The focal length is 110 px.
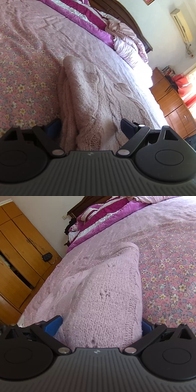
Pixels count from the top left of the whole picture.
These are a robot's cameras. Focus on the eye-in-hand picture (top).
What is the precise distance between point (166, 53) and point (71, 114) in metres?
2.756

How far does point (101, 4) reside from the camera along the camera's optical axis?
1.388 m

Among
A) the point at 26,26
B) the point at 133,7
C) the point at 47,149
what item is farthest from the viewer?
the point at 133,7

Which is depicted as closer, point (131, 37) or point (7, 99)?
point (7, 99)

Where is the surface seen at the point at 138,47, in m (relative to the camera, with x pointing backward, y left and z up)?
(-1.291, -0.540, 0.651)

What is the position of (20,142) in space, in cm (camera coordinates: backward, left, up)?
(-6.0, 5.4, -3.2)

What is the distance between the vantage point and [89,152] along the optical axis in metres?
0.064

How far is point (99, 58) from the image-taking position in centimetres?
50.9

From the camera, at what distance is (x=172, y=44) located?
1.930 m

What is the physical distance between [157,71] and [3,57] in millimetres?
2698

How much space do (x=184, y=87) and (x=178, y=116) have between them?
60.1 cm

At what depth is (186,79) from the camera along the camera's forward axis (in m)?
1.698

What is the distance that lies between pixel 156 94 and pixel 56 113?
89.03 inches

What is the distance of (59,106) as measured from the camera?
16.0 cm

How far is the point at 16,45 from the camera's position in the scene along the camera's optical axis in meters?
0.162

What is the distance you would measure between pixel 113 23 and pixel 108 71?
4.242ft

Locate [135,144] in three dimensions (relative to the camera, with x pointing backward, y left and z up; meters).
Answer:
(-0.071, -0.027, -0.032)

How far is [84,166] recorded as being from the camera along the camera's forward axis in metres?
0.053

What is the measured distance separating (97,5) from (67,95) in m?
1.946

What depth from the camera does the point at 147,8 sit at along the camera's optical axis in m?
1.439

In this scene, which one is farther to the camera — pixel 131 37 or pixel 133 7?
pixel 133 7

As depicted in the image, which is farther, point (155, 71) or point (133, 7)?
point (155, 71)

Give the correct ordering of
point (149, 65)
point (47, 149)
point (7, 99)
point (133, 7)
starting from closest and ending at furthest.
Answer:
point (47, 149)
point (7, 99)
point (133, 7)
point (149, 65)
